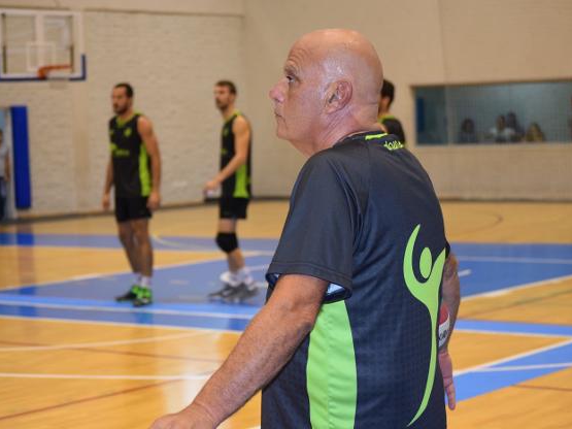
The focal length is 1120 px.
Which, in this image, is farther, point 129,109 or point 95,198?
point 95,198

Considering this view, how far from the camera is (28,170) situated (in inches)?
863

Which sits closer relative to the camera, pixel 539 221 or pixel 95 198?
pixel 539 221

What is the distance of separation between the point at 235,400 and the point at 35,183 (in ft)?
67.1

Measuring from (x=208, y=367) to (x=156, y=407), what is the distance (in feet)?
3.91

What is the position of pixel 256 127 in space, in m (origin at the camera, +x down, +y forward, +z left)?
(-2.04, 26.28, 0.70)

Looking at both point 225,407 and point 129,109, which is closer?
point 225,407

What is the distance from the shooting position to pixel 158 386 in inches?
279

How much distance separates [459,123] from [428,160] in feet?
3.61

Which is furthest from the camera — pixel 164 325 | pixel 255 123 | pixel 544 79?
pixel 255 123

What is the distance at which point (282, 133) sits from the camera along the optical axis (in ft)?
8.68

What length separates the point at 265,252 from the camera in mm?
14899

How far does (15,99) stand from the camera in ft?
70.8

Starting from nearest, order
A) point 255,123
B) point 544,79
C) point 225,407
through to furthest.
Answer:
point 225,407 < point 544,79 < point 255,123

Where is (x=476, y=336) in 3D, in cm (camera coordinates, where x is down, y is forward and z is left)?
(92, 848, -144)

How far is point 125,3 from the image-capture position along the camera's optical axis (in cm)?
2325

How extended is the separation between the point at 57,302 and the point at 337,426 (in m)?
8.93

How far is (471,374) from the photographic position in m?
7.12

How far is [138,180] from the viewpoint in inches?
430

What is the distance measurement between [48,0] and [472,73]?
8.39m

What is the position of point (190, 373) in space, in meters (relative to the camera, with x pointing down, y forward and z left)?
(1.06, 7.46, 0.64)

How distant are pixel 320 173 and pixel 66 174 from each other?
20702mm

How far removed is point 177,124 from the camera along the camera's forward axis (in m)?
24.5
